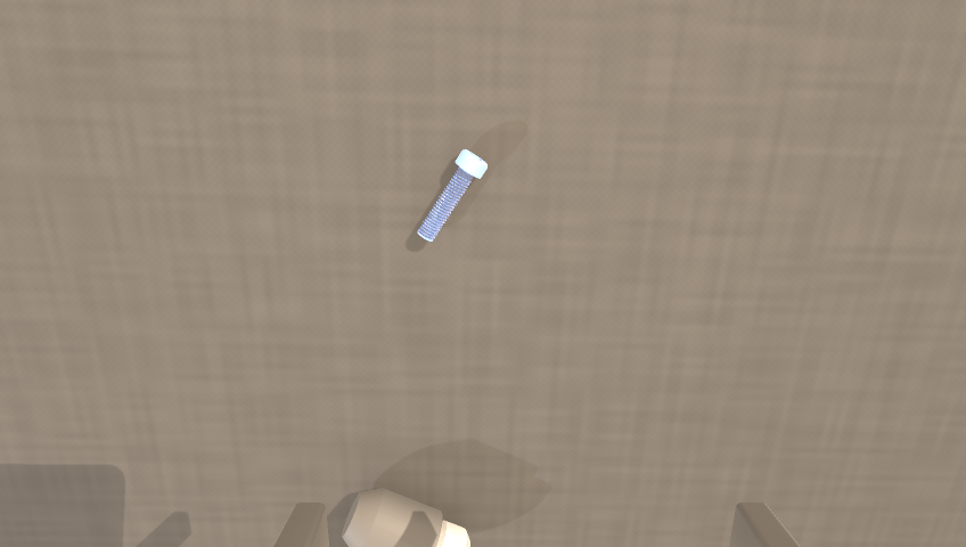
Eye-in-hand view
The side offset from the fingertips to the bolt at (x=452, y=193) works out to 1.7cm to the left.
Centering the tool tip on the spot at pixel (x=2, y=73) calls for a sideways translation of 14.9cm to the left.
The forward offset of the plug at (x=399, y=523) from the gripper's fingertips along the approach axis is 8.2cm.
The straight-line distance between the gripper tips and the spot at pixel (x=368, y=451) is 12.4cm.
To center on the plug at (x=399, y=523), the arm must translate left.
